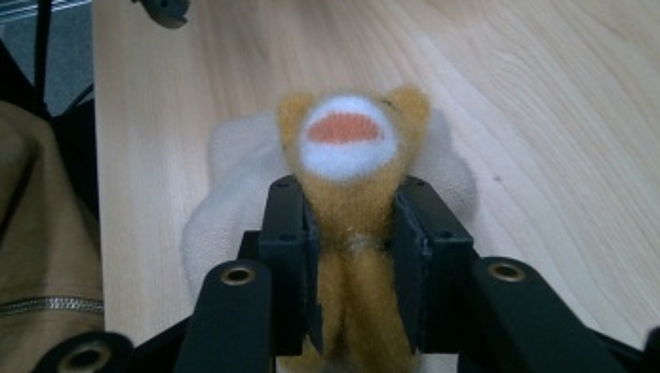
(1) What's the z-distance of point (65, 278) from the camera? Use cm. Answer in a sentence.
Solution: From the lens, point (65, 278) is about 25.6 cm away.
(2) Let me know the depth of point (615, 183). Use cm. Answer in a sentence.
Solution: The z-distance from the camera to point (615, 183) is 23.8 cm.
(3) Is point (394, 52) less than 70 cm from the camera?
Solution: yes
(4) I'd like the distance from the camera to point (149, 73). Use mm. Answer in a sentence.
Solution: In camera coordinates, point (149, 73) has a depth of 290 mm.
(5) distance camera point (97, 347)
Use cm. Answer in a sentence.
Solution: From the lens, point (97, 347) is about 5.6 cm away.
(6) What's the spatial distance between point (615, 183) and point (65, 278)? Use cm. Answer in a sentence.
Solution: A straight line from point (615, 183) to point (65, 278) would be 33.4 cm long.
